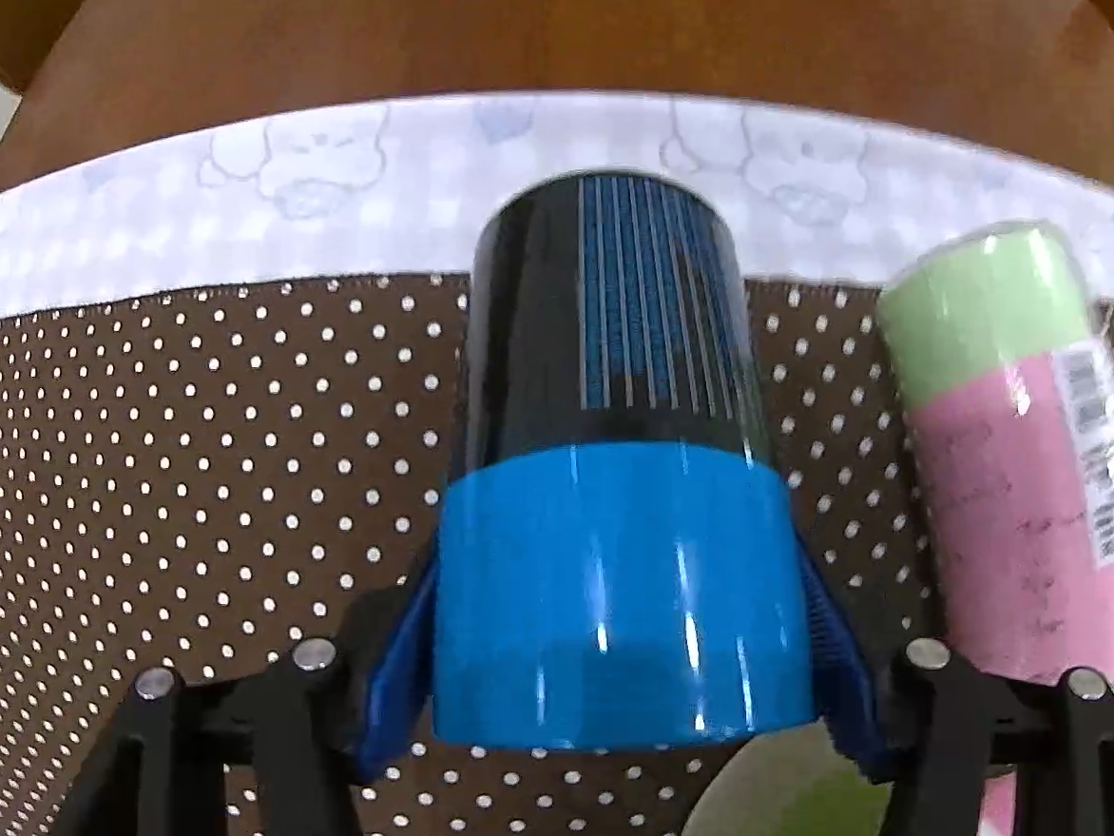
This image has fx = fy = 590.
To reach the green-and-pink canister, the blue-and-black cup would have to move horizontally in the image, toward the right.
Against the blue-and-black cup, in depth from the camera, the green-and-pink canister is farther.
